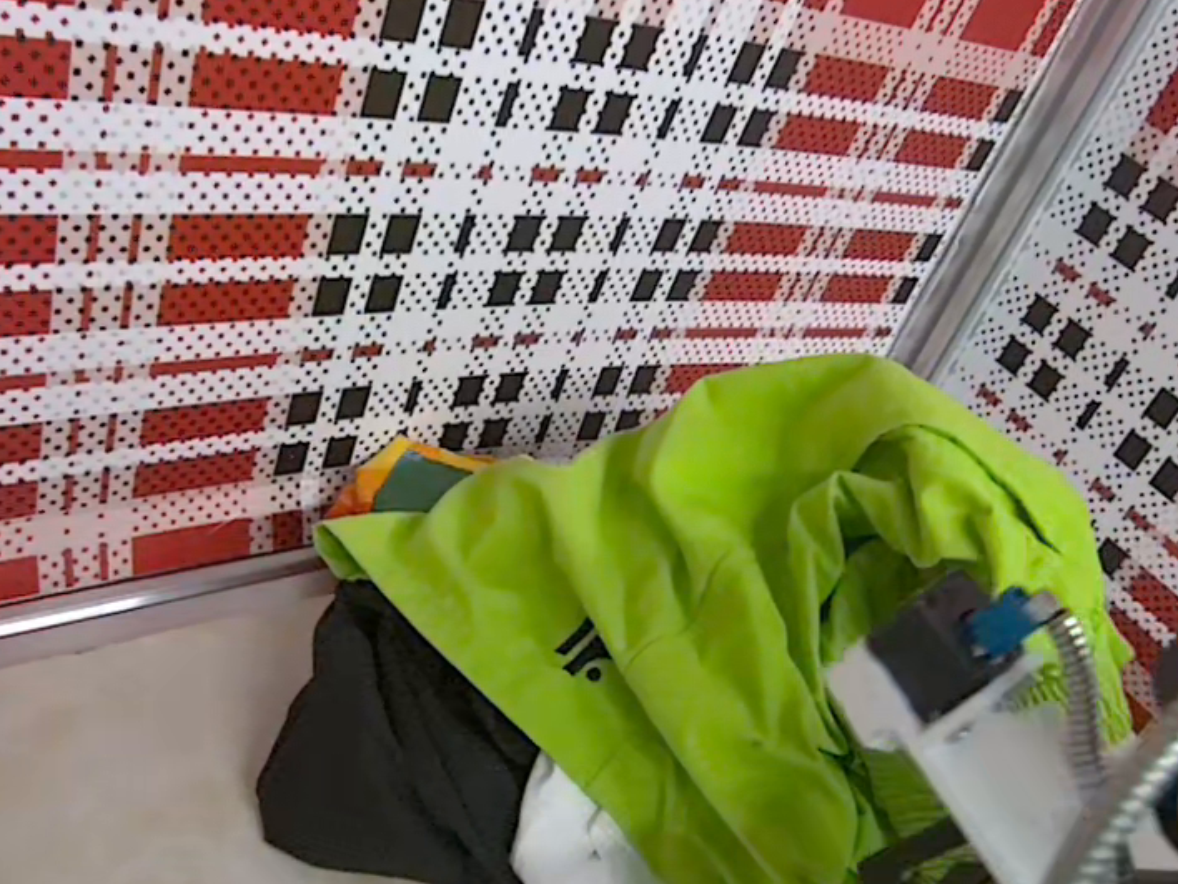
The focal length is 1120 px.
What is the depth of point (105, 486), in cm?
56.4
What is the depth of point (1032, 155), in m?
0.788
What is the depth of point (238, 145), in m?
0.477
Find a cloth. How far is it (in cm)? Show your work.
Position in the image: (641, 591)
Endpoints: (575, 781), (944, 395)
Apparent size = √((944 − 575)² + (781 − 395)²) = 534 px
Physical size ≈ 22.0 cm
Distance = focal length × physical size ÷ apparent size = 1120 × 22.0 ÷ 534 = 46.1 cm
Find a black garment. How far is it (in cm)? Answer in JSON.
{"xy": [396, 771], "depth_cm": 45.9}
